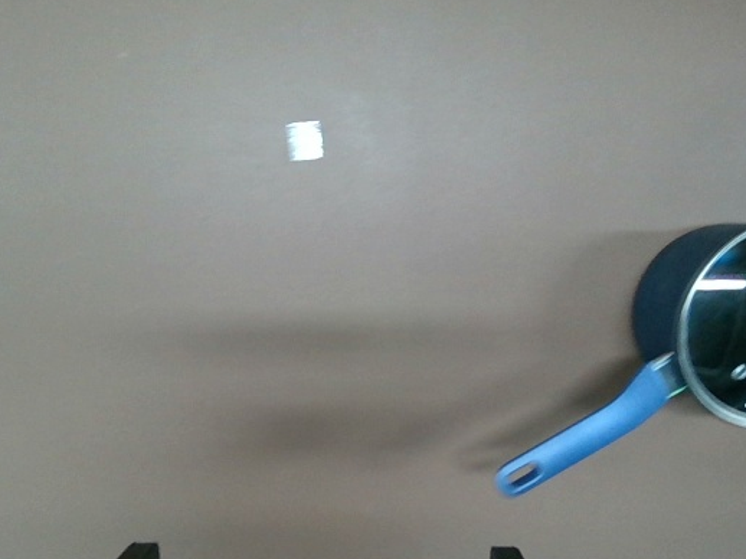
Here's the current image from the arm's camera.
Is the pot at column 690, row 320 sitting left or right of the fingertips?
right

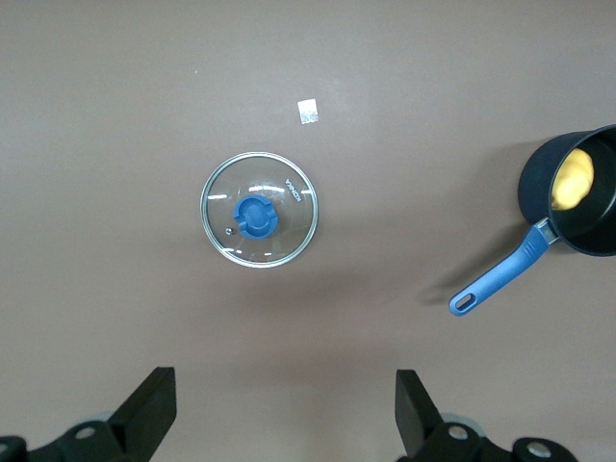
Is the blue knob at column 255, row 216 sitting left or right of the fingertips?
left

